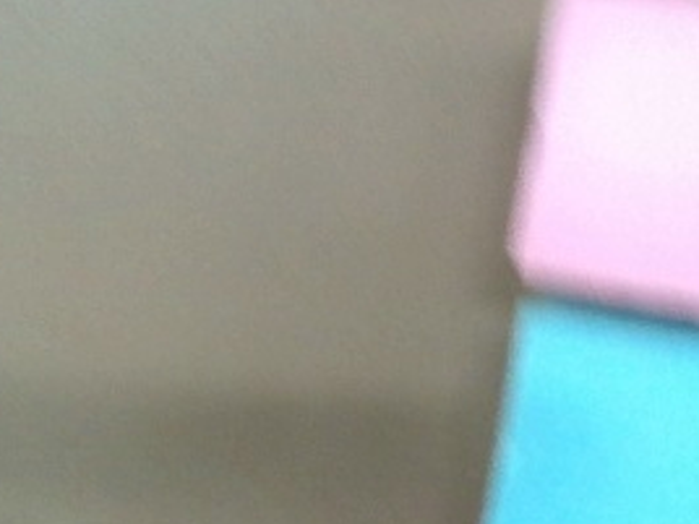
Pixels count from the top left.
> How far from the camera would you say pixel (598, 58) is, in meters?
Around 0.204 meters.
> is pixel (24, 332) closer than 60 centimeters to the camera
yes
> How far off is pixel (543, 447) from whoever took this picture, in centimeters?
Roughly 21.7 centimeters.
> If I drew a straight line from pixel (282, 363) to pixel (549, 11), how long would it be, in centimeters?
I get 12.0 centimeters.
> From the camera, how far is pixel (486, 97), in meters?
Approximately 0.272 meters.
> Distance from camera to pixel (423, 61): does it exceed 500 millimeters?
no
